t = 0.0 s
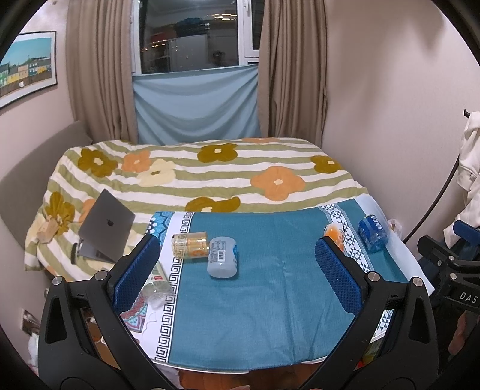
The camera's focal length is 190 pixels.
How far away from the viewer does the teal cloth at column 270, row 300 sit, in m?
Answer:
approximately 0.310 m
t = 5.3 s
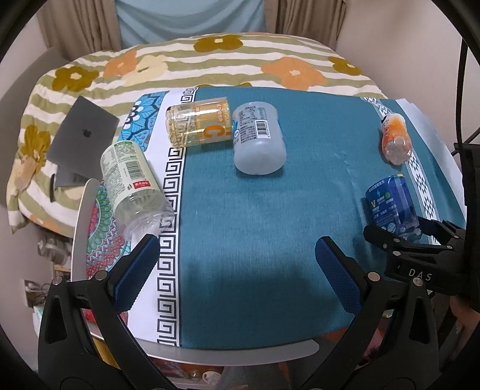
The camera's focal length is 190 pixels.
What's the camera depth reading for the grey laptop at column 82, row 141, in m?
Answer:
approximately 0.406 m
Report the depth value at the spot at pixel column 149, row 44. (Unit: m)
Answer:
approximately 0.761 m
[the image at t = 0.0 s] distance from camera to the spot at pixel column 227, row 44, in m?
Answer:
approximately 1.107 m
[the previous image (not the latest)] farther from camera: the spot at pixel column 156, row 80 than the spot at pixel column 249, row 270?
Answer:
yes
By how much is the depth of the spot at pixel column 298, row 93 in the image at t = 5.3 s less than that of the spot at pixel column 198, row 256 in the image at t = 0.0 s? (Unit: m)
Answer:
0.063 m
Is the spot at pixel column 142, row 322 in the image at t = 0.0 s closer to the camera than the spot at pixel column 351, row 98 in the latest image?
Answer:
yes
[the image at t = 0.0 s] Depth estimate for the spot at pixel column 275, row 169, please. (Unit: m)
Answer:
approximately 0.996 m
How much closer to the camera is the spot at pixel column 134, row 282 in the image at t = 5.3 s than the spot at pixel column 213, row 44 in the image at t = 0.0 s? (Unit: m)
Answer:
1.037 m
